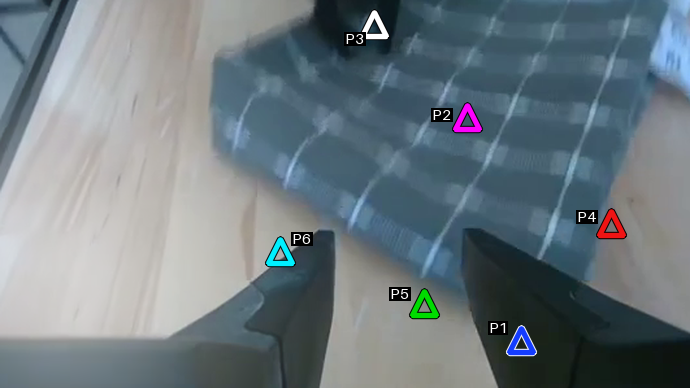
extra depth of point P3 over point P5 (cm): 6.5
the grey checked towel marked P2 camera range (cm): 21.2
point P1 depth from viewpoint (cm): 7.5
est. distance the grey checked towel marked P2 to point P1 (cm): 15.6
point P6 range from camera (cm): 19.8
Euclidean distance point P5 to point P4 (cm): 9.4
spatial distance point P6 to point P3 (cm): 14.3
